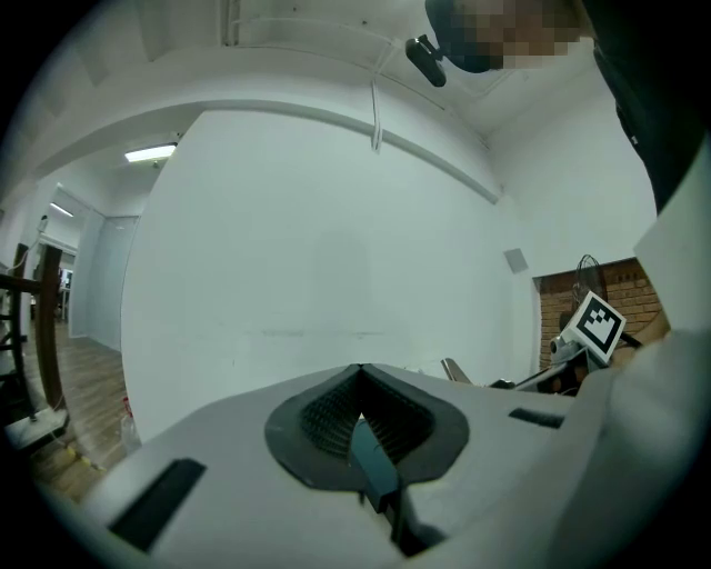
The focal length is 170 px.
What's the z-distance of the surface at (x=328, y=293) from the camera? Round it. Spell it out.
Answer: twenty-four inches
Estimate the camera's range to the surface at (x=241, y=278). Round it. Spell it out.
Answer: twenty inches
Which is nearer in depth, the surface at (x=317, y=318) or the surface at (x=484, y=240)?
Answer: the surface at (x=317, y=318)
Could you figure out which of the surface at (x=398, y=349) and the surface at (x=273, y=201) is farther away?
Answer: the surface at (x=398, y=349)
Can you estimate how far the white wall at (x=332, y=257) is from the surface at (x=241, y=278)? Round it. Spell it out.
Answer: thirteen inches
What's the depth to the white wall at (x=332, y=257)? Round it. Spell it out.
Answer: twenty-five inches
